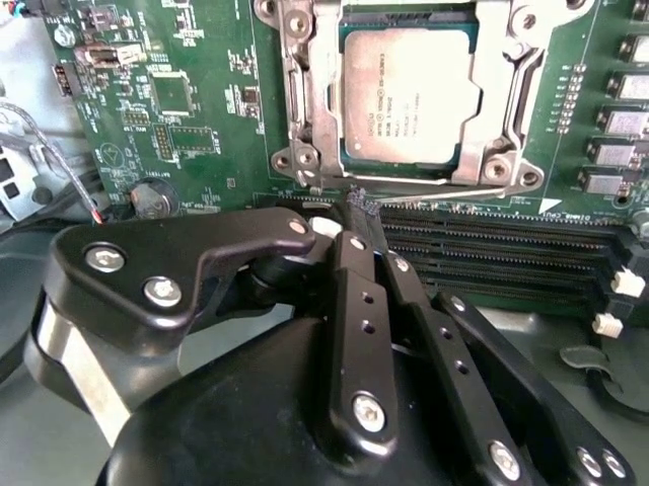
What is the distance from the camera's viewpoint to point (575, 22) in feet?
0.383

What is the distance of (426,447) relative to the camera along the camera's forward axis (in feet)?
0.229

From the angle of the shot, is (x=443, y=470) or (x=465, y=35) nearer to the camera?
(x=443, y=470)

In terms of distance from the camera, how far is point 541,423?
86mm

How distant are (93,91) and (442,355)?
0.175m

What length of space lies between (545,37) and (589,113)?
0.100 feet

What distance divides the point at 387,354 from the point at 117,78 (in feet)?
0.518

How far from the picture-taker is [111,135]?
18.0 centimetres

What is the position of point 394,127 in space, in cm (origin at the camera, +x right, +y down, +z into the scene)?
(2.5, -3.9, 13.8)

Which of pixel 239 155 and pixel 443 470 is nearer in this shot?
pixel 443 470

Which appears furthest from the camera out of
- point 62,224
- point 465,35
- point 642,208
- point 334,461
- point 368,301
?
point 62,224

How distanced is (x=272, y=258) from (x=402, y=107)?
69 mm

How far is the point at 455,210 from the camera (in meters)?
0.157

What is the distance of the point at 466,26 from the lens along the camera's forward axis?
0.119 meters

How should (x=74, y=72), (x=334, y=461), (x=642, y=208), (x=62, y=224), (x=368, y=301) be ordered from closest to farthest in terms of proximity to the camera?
(x=334, y=461)
(x=368, y=301)
(x=642, y=208)
(x=74, y=72)
(x=62, y=224)

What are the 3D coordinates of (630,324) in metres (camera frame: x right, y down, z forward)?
(0.129, 0.035, 0.167)

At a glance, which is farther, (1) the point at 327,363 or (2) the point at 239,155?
(2) the point at 239,155

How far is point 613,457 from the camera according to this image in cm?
8.1

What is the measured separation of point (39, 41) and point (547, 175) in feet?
0.722

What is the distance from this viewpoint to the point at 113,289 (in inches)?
2.66

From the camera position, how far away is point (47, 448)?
0.134m

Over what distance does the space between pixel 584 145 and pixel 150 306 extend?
0.141 metres

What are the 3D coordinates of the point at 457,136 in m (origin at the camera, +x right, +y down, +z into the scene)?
(0.046, -0.036, 0.136)
